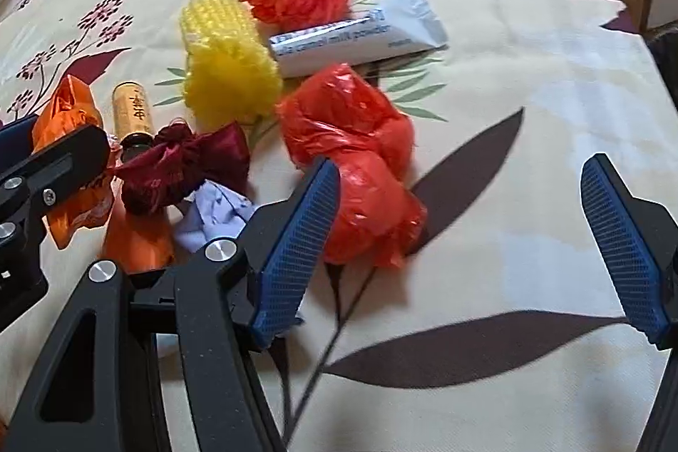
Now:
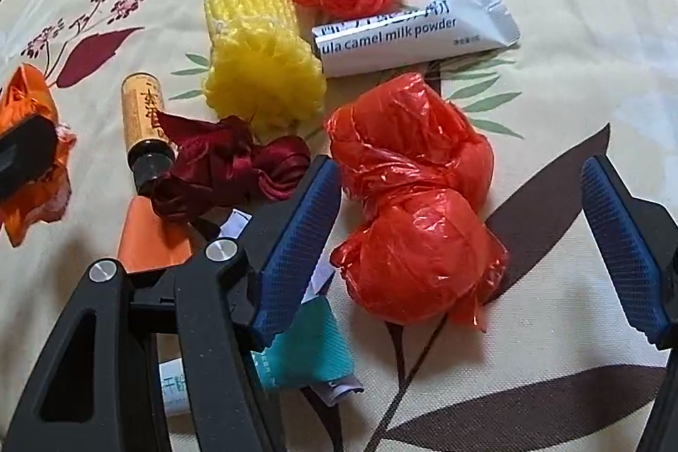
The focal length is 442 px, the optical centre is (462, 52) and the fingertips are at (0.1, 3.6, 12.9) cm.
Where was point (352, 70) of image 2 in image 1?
[304, 71]
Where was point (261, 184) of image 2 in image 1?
[216, 164]
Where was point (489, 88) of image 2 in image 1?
[419, 82]
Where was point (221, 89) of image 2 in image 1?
[196, 91]
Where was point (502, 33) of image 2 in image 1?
[432, 37]
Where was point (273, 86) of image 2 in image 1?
[239, 86]
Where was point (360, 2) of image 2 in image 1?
[312, 16]
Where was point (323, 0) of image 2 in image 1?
[282, 16]
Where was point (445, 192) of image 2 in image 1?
[367, 154]
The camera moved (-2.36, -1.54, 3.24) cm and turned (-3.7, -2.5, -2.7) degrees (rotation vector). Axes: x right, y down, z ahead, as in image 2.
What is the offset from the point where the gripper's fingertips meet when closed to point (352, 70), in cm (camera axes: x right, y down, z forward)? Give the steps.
In image 1: (304, 71)
Lens distortion: small
With the camera's turn undone = (304, 71) rotated by (3.7, 2.5, 2.7) degrees = (325, 35)
Disparity in y = 35 - 70 = -35 px
Pixels from centre = 35 - 52 = -17 px
Depth = (focal length × move down - pixels from centre × move ahead) / disparity = (442 × (-1.54) - (-17) × 3.24) / (-35) = (-680.68 - (-55.08)) / (-35) = -625.6 / (-35) = 17.9 cm
Right of the camera ≈ -4.6 cm
Down from the camera ≈ 0.8 cm
From the fingertips = (right, down, depth) - fingertips = (-4.6, 0.8, 17.9) - (0.1, 3.6, 12.9) = (-4.7, -2.8, 5.0) cm
Between the fingers? no
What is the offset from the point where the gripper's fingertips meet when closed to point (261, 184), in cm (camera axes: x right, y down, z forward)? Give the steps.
In image 1: (216, 164)
Lens distortion: noticeable, but triangulation still works here
With the camera's turn undone = (216, 164) rotated by (3.7, 2.5, 2.7) degrees = (240, 121)
Disparity in y = 121 - 184 = -63 px
Pixels from centre = 121 - 52 = 69 px
Depth = (focal length × move down - pixels from centre × move ahead) / disparity = (442 × (-1.54) - 69 × 3.24) / (-63) = (-680.68 - 223.56) / (-63) = -904.24 / (-63) = 14.4 cm
Right of the camera ≈ -7.4 cm
Down from the camera ≈ 4.8 cm
From the fingertips = (right, down, depth) - fingertips = (-7.4, 4.8, 14.4) - (0.1, 3.6, 12.9) = (-7.5, 1.2, 1.5) cm
Between the fingers? no
